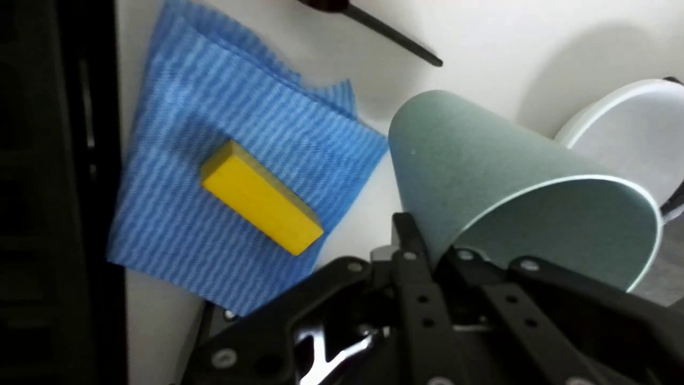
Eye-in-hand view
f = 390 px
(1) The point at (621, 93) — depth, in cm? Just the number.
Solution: 27.7
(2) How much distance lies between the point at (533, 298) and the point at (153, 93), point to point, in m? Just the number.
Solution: 0.204
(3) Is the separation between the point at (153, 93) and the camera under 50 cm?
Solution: yes
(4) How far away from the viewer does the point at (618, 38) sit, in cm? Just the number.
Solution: 29.0
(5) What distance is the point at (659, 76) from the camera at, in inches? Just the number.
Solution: 12.5
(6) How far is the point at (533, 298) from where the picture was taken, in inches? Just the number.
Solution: 4.5
